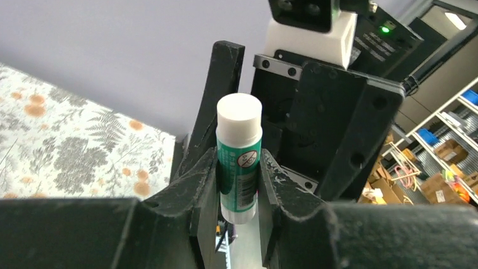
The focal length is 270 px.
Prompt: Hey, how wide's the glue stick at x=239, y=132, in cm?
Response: I'd estimate 1.8 cm.

